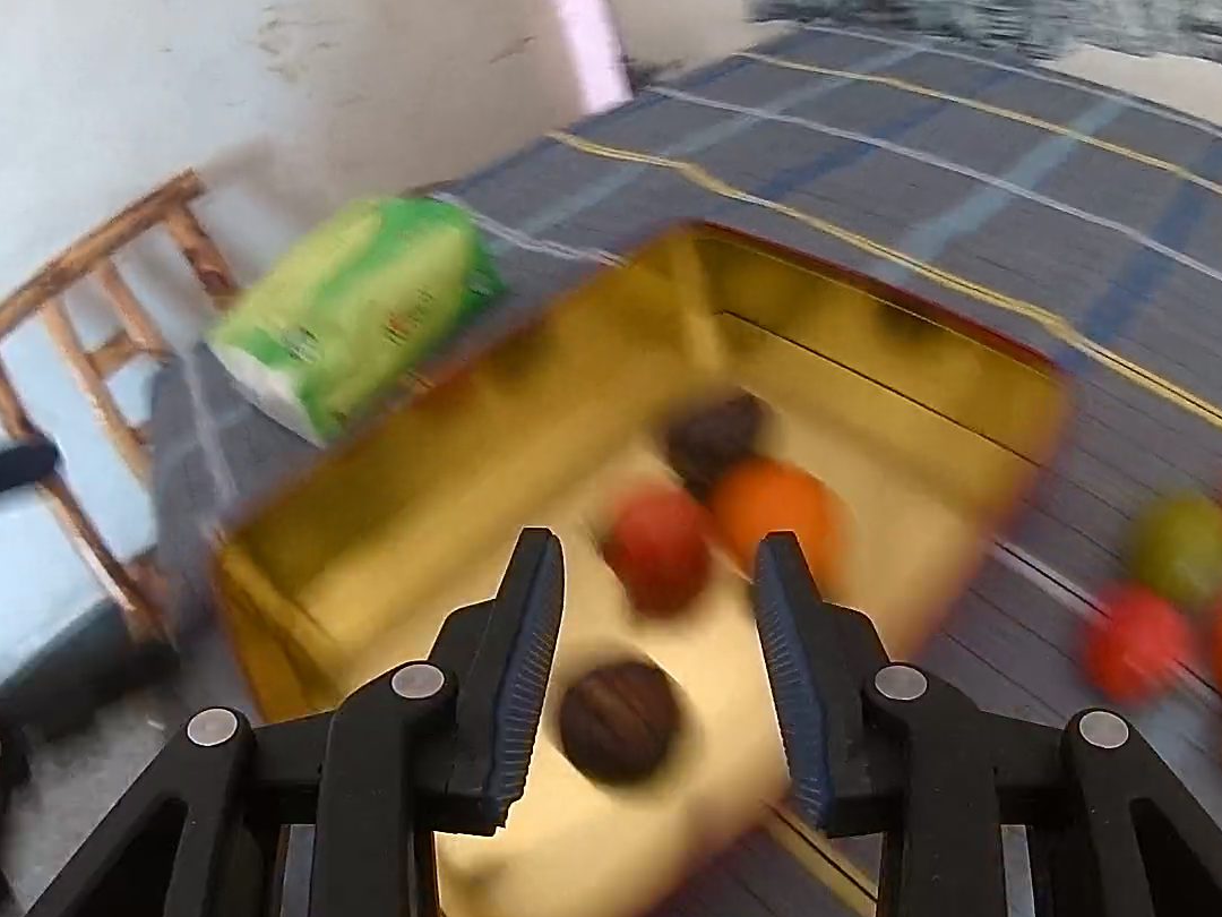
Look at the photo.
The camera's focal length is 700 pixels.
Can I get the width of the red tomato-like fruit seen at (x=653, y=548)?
3.3cm
